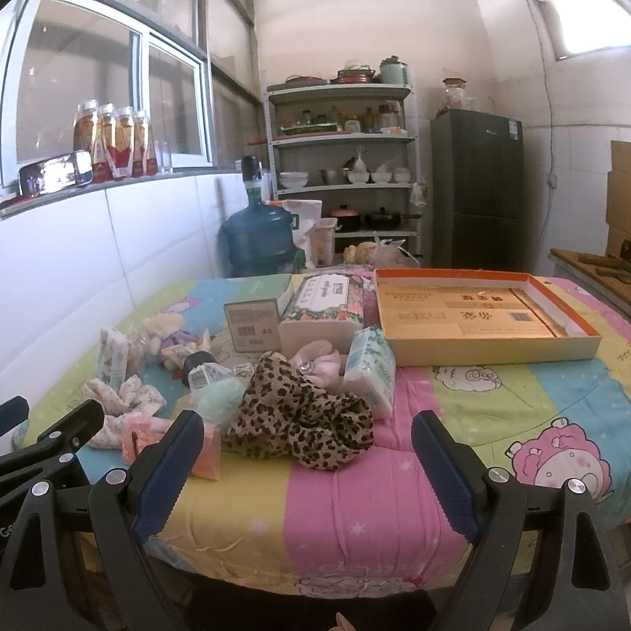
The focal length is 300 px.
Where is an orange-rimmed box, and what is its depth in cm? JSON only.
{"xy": [438, 316], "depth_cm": 38.1}
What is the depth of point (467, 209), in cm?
162.5
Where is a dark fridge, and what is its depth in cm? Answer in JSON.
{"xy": [476, 150], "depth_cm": 140.3}
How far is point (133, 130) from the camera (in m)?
0.477
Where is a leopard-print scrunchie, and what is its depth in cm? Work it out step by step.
Location: (285, 415)
Edges: (243, 396), (362, 451)
Span in the image = sqrt((362 - 243)^2 + (451 - 396)^2) = 131 px
True span: about 9.5 cm
Depth = focal length * true span / span in the image = 300 * 9.5 / 131 = 21.8 cm
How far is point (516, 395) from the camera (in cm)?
23.8
